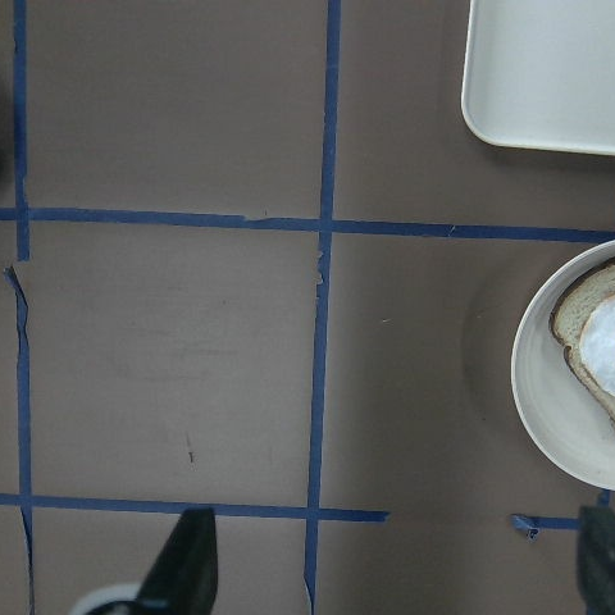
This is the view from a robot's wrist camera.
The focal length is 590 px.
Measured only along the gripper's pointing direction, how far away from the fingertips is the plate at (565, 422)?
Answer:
31.4cm or so.
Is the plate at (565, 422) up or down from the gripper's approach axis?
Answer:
The gripper should go down.
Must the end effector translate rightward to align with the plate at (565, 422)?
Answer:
yes
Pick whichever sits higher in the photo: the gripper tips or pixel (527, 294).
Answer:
In the photo, pixel (527, 294) appears higher than the gripper tips.
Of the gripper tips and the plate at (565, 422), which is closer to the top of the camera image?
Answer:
The plate at (565, 422) is nearer the top of the camera image than the gripper tips.
